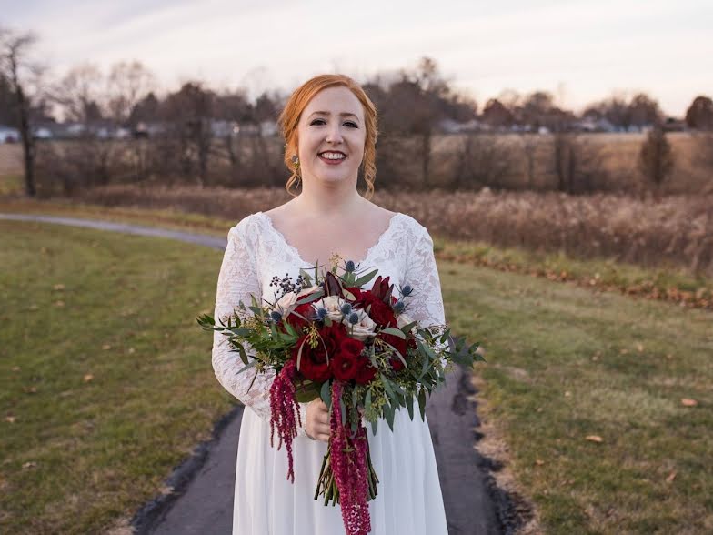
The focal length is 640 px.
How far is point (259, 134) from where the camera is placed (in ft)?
126

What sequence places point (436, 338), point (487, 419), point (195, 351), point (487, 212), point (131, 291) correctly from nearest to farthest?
point (436, 338) → point (487, 419) → point (195, 351) → point (131, 291) → point (487, 212)

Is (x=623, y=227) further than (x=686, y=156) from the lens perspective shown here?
No

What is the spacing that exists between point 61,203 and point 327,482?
3454cm

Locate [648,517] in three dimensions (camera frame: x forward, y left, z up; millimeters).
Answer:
(4436, -2014, -1719)

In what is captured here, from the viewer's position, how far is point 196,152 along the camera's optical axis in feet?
139

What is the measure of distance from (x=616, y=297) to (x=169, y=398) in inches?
294

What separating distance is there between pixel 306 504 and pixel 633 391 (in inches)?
197

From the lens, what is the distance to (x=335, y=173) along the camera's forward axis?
2.74m

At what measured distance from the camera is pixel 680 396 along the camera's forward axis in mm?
6514

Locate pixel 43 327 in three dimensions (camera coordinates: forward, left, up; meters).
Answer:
(10.12, 4.91, -0.93)

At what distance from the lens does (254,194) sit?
25.6 m

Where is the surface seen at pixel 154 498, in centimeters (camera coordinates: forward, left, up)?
(480, 151, -171)

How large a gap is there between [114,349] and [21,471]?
362 centimetres

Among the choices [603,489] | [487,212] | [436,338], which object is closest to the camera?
[436,338]

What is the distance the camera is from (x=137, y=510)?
4.64m

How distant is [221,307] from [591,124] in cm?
4050

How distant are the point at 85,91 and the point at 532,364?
4478 centimetres

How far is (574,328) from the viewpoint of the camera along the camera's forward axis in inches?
351

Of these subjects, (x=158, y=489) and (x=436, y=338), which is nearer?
(x=436, y=338)

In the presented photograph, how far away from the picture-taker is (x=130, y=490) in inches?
193

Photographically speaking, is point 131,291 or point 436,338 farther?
point 131,291

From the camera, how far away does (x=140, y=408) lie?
260 inches
